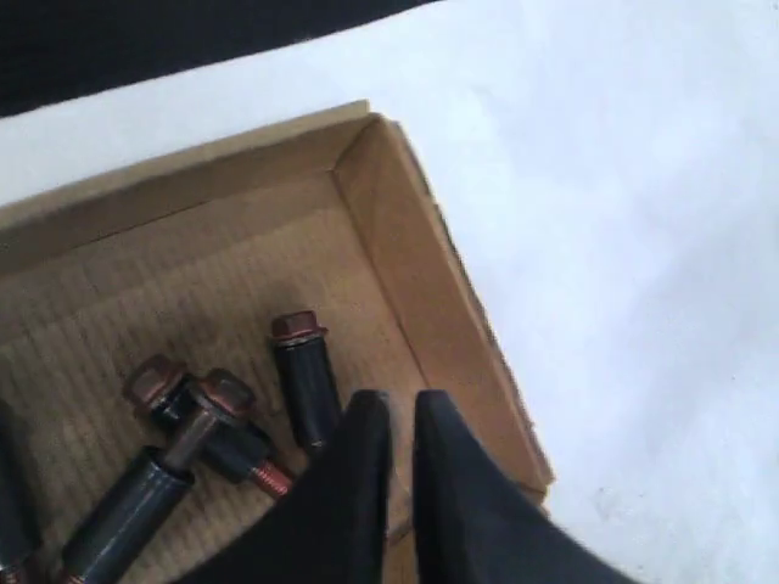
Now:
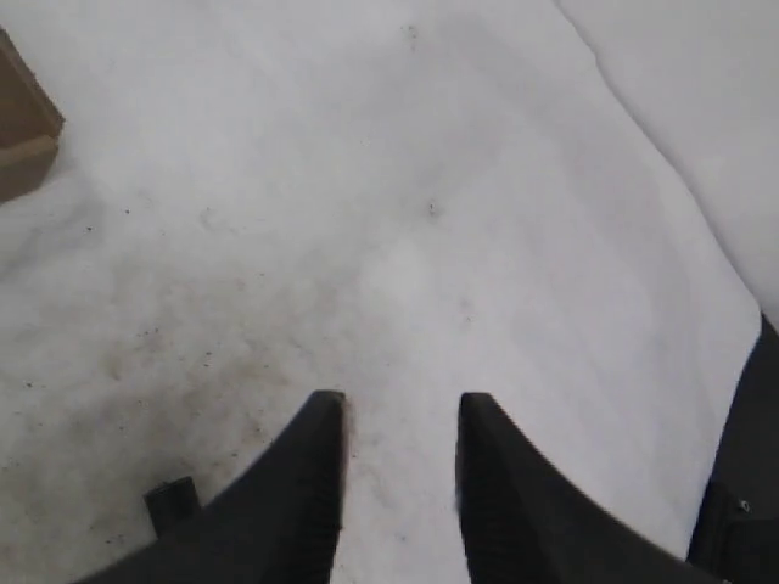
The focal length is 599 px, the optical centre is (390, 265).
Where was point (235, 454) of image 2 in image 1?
out of view
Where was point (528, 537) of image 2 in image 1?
on the gripper
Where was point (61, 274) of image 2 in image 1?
out of view
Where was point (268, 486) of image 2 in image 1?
on the gripper
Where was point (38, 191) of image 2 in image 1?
hidden
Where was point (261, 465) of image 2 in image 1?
on the gripper
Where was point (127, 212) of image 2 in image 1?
hidden
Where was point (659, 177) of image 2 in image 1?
out of view
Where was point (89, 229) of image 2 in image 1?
hidden
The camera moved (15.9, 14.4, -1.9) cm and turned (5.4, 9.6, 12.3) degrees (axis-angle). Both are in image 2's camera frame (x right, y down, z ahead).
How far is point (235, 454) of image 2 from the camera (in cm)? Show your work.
In image 1: out of view, so can't triangulate
Estimated depth ~ 25.5 cm
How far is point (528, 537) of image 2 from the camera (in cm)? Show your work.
In image 1: it moves with the camera, so can't triangulate
Estimated depth ~ 7.0 cm
